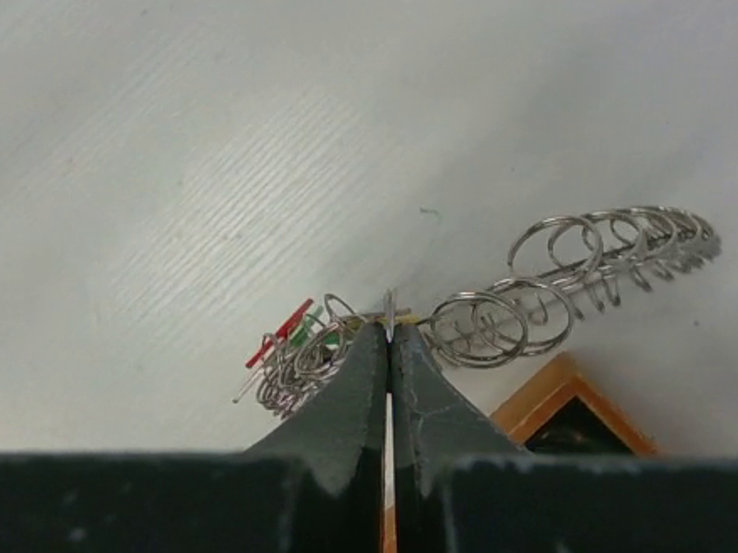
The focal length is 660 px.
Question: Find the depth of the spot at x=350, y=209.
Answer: 301mm

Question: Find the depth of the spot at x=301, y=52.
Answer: 301mm

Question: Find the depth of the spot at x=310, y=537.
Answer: 39mm

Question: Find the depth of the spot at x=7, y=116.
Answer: 329mm

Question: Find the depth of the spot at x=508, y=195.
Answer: 288mm

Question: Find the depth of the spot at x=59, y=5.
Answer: 321mm

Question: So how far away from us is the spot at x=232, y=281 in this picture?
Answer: 313mm

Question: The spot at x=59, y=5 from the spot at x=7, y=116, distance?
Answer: 60mm

